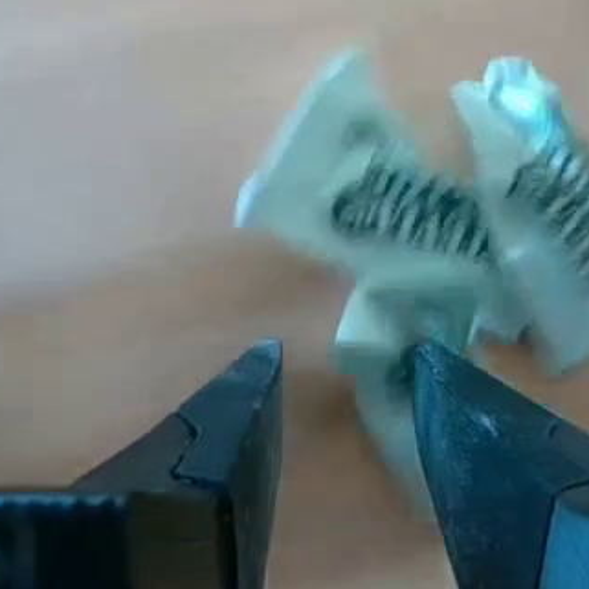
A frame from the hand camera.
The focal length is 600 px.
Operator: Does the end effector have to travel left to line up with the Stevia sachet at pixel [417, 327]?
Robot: No.
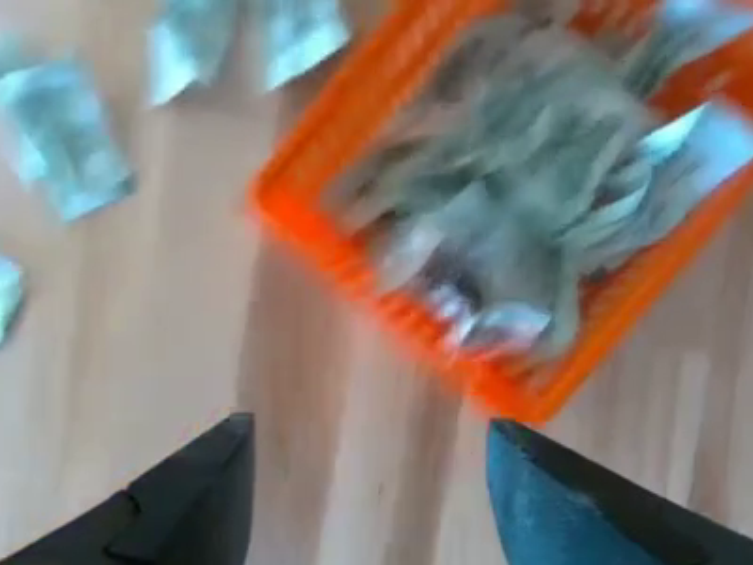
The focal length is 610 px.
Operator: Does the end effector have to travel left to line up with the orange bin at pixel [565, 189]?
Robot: No.
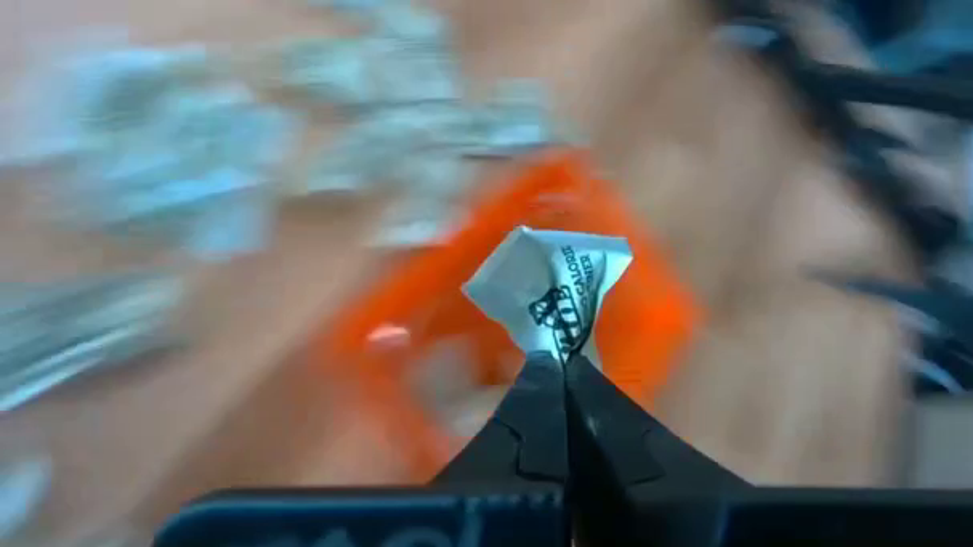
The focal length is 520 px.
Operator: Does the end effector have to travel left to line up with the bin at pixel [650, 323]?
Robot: No.
